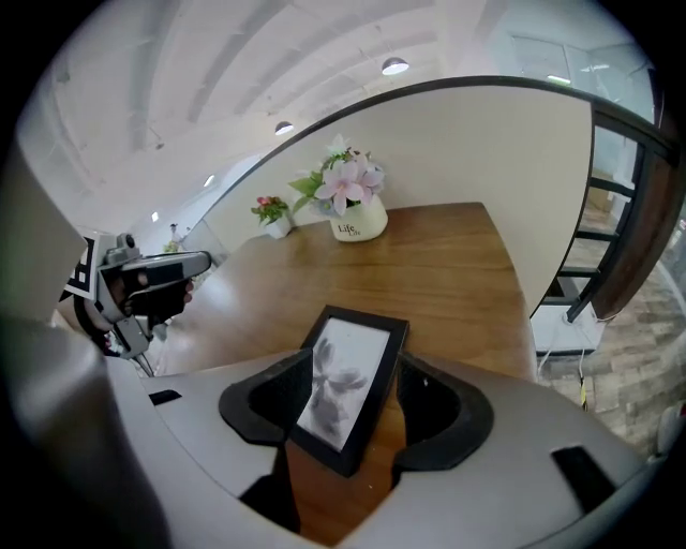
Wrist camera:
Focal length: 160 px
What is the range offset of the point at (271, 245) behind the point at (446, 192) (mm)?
Around 228 millimeters.

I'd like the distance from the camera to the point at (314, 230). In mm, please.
Around 490 millimeters.

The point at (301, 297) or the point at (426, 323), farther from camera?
The point at (301, 297).

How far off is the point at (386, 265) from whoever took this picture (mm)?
Around 256 millimeters.

